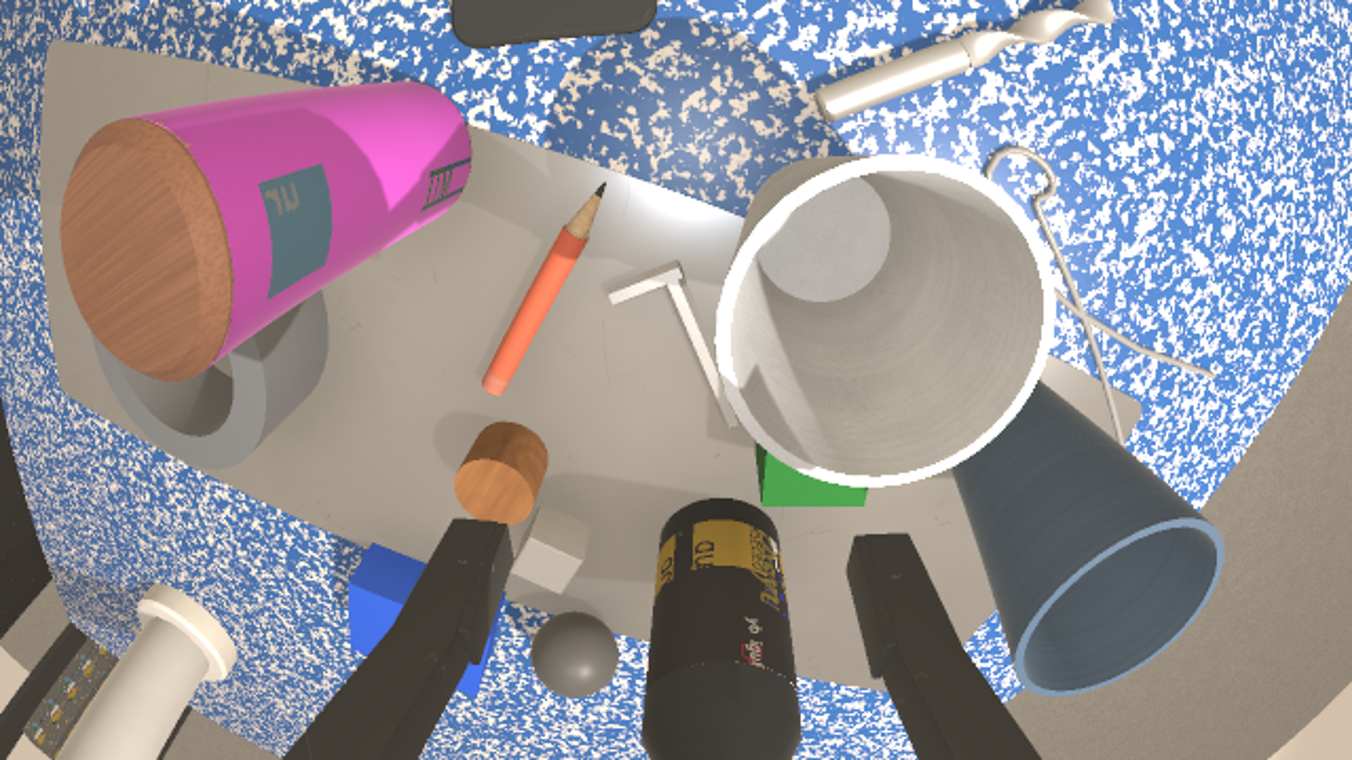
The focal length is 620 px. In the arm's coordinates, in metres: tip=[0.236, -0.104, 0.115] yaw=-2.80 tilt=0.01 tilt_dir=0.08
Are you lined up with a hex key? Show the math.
Hex key: pixel (687, 319)
Spot straight below the gripper: (692, 328)
Gap right in the image: about -0.001 m
Gap up in the image: about 0.003 m
Image right, in the arm's axes = (cos(yaw), sin(yaw)) = (cos(-2.80), sin(-2.80)) = (-0.942, -0.335)
Image up, in the arm's axes = (-sin(yaw), cos(yaw)) = (0.335, -0.942)
Move = gap right * image right + gap up * image up = -0.001 * (-0.942, -0.335) + 0.003 * (0.335, -0.942) = (0.002, -0.002) m
Target = tip + move = (0.236, -0.104) + (0.002, -0.002) = (0.238, -0.106) m
Distance to move = sqrt(0.002^2 + (-0.002)^2) = 0.003 m
Lined up (within 0.02 m)? 0.003 < 0.02, so yes
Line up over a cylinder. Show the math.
Cylinder: pixel (501, 473)
Spot straight below the gripper: (692, 328)
Gap right in the image: about -0.069 m
Gap up in the image: about -0.054 m
Image right, in the arm's axes = (cos(yaw), sin(yaw)) = (cos(-2.80), sin(-2.80)) = (-0.942, -0.335)
Image up, in the arm's axes = (-sin(yaw), cos(yaw)) = (0.335, -0.942)
Move = gap right * image right + gap up * image up = -0.069 * (-0.942, -0.335) + (-0.054) * (0.335, -0.942) = (0.047, 0.074) m
Target = tip + move = (0.236, -0.104) + (0.047, 0.074) = (0.283, -0.030) m
Distance to move = sqrt(0.047^2 + 0.074^2) = 0.088 m
Lined up before moving (within 0.02 m)? 0.088 >= 0.02, so no
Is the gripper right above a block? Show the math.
Block: pixel (552, 549)
Spot straight below the gripper: (692, 328)
Gap right in the image: about -0.053 m
Gap up in the image: about -0.094 m
Image right, in the arm's axes = (cos(yaw), sin(yaw)) = (cos(-2.80), sin(-2.80)) = (-0.942, -0.335)
Image up, in the arm's axes = (-sin(yaw), cos(yaw)) = (0.335, -0.942)
Move = gap right * image right + gap up * image up = -0.053 * (-0.942, -0.335) + (-0.094) * (0.335, -0.942) = (0.018, 0.106) m
Target = tip + move = (0.236, -0.104) + (0.018, 0.106) = (0.254, 0.002) m
Distance to move = sqrt(0.018^2 + 0.106^2) = 0.108 m
Lined up (within 0.02 m)? 0.108 >= 0.02, so no
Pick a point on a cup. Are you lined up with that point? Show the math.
Cup: pixel (881, 317)
Spot straight below the gripper: (692, 328)
Gap right in the image: about 0.062 m
Gap up in the image: about 0.014 m
Image right, in the arm's axes = (cos(yaw), sin(yaw)) = (cos(-2.80), sin(-2.80)) = (-0.942, -0.335)
Image up, in the arm's axes = (-sin(yaw), cos(yaw)) = (0.335, -0.942)
Move = gap right * image right + gap up * image up = 0.062 * (-0.942, -0.335) + 0.014 * (0.335, -0.942) = (-0.054, -0.034) m
Target = tip + move = (0.236, -0.104) + (-0.054, -0.034) = (0.182, -0.138) m
Distance to move = sqrt((-0.054)^2 + (-0.034)^2) = 0.064 m
Lined up (within 0.02 m)? 0.064 >= 0.02, so no
